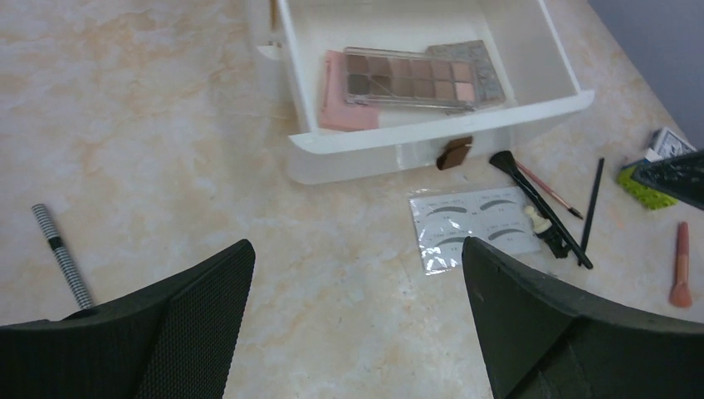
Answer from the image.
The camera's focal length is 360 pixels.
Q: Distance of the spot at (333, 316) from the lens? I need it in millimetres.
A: 354
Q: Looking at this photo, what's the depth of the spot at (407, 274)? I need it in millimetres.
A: 382
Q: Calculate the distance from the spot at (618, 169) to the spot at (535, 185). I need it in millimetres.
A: 141
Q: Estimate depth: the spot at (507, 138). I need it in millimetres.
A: 328
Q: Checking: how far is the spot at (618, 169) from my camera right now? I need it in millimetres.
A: 489
